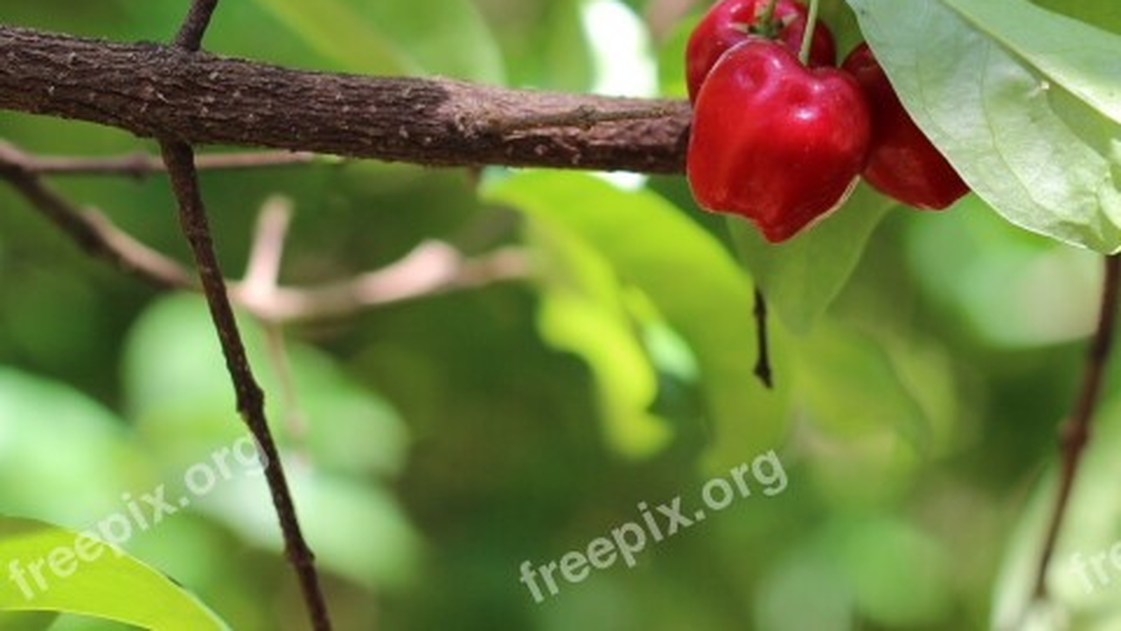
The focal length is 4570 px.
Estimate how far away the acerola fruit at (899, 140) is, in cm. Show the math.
Edge pixels: (846, 57), (951, 206)
Physical span ~ 2.2 cm
Span in the image = sqrt((951 - 846)**2 + (206 - 57)**2) = 182 px
Distance from the camera = focal length * physical span / span in the image = 4570 * 2.2 / 182 = 55.2 cm
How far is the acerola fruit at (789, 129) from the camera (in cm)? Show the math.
Edge pixels: (775, 40), (775, 244)
Physical span ~ 2.4 cm
Span in the image = 244 - 40 = 204 px
Distance from the camera = focal length * physical span / span in the image = 4570 * 2.4 / 204 = 53.8 cm
